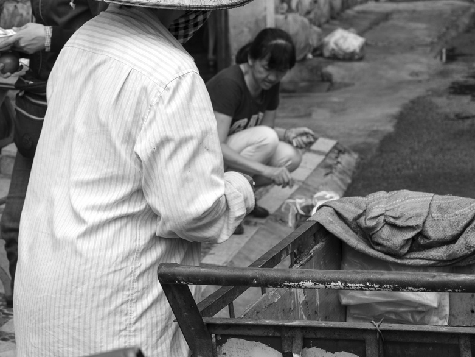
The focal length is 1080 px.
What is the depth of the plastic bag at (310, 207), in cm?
457.4
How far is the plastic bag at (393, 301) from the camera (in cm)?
372.3
